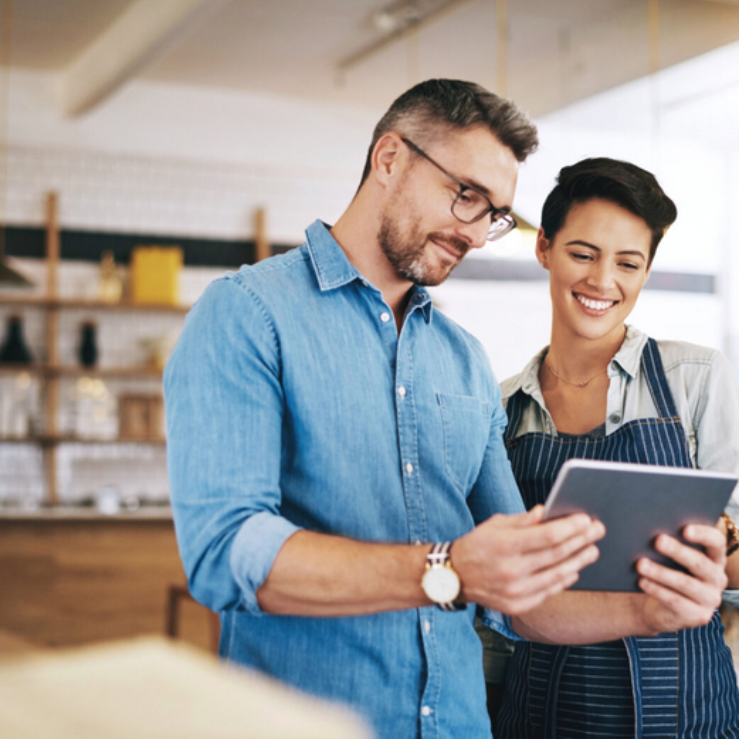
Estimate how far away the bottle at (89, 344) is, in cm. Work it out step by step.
Opposite edges: (88, 321), (88, 368)
True size ≈ 36.0 cm
Size in pixels = 368 − 321 = 47 px
Focal length ≈ 980 px
Distance from the camera = focal length × true size / size in pixels = 980 × 36.0 / 47 = 750.6 cm
